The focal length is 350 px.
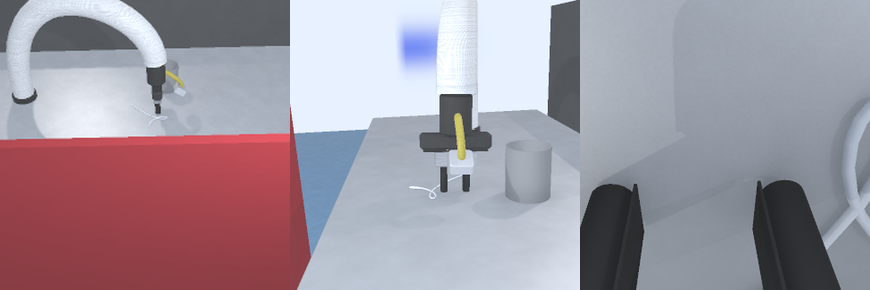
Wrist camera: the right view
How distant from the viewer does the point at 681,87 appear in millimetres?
79

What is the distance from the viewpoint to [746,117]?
0.086 meters

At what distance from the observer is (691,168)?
0.304 ft

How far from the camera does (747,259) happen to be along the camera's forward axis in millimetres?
116

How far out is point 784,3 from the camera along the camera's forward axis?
0.234 ft

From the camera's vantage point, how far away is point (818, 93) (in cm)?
8.4

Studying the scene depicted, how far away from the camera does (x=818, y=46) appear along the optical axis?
0.255ft
